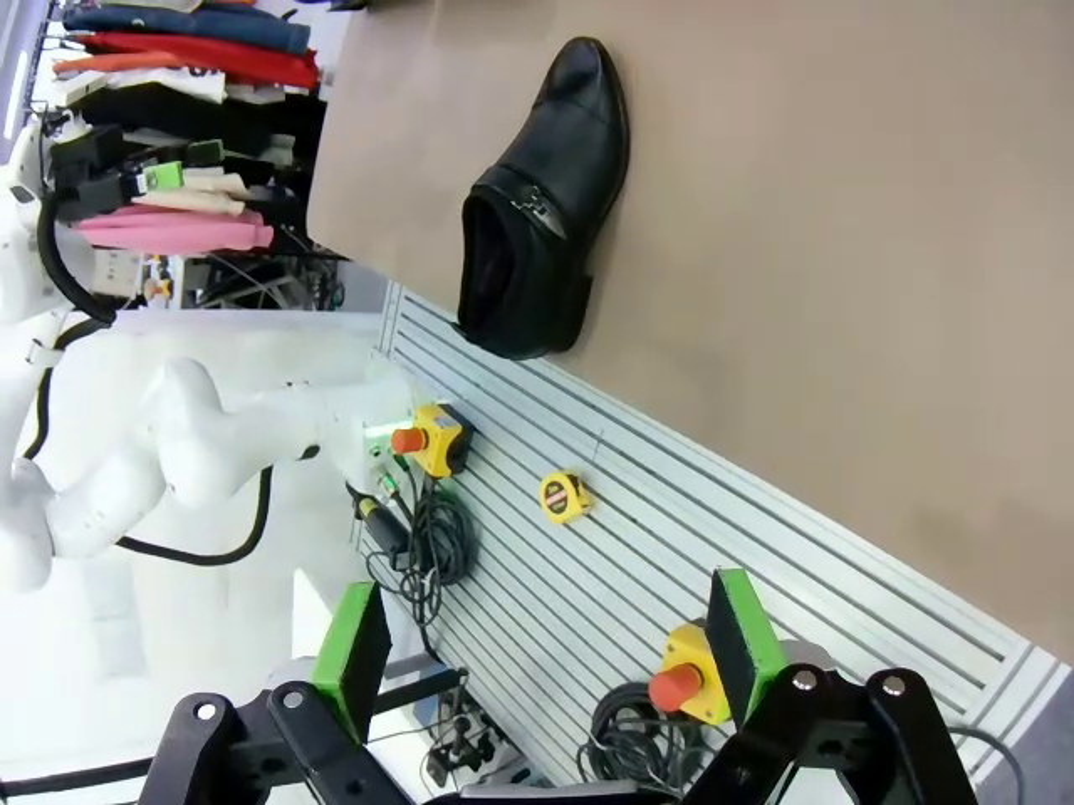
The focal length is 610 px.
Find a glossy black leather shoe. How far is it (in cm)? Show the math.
Pixel: (534, 213)
Opposite edges: (480, 178), (606, 214)
Size in the image = sqrt((606 - 480)^2 + (214 - 178)^2) = 131 px
Actual size: about 10.2 cm
Depth = focal length * actual size / size in the image = 610 * 10.2 / 131 = 47.5 cm
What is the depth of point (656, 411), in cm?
45.4
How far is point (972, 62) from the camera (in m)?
0.249
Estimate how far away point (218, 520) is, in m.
1.934
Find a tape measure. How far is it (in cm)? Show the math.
Pixel: (564, 495)
Opposite edges: (550, 474), (575, 516)
Size in the image = sqrt((575 - 550)^2 + (516 - 474)^2) = 49 px
Actual size: about 5.8 cm
Depth = focal length * actual size / size in the image = 610 * 5.8 / 49 = 72.2 cm
